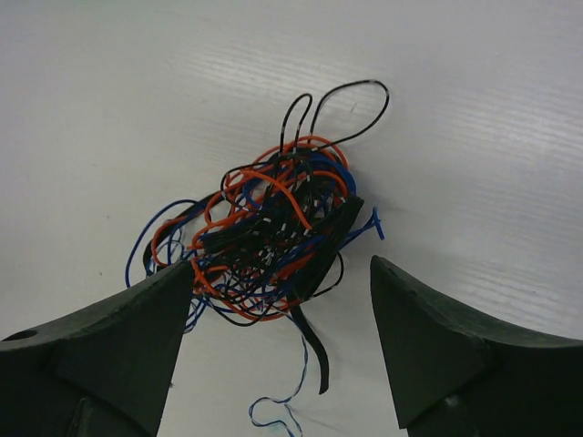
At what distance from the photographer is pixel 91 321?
8.2 centimetres

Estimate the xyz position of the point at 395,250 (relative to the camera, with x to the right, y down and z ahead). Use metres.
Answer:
(0.055, 0.016, 0.193)

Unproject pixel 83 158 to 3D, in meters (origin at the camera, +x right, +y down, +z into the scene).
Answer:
(-0.143, -0.043, 0.243)

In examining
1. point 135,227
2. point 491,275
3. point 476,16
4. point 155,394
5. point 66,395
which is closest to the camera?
point 66,395

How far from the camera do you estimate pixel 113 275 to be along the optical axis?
256mm

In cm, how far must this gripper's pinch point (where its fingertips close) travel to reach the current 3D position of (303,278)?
3.5

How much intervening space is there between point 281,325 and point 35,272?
0.205 meters

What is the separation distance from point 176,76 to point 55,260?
0.172 m

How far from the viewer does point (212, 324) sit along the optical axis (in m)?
0.239

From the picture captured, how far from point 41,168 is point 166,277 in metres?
0.204

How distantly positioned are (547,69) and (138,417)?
0.204 metres

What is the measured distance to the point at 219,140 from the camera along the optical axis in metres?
0.210

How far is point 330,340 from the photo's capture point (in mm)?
215

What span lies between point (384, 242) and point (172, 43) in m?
0.166

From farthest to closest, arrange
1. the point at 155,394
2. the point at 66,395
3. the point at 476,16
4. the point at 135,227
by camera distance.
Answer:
the point at 135,227 > the point at 476,16 > the point at 155,394 > the point at 66,395

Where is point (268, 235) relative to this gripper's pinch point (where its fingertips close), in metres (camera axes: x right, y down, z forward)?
(-0.007, -0.012, 0.031)

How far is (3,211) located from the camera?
0.277 m

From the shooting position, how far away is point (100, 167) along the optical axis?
0.240m

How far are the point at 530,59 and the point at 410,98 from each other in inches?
2.06

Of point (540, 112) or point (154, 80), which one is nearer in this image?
point (540, 112)

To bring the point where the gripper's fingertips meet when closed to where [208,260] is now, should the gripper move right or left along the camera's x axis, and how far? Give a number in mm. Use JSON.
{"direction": "left", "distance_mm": 39}

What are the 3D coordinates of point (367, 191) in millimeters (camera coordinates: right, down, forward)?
(39, -16, 191)

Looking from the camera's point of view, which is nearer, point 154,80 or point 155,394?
point 155,394

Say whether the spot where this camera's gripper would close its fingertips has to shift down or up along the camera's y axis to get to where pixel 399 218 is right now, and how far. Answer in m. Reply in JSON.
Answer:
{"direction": "up", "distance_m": 0.021}

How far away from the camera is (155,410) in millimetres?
107

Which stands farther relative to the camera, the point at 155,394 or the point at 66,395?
the point at 155,394

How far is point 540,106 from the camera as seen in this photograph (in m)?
0.160
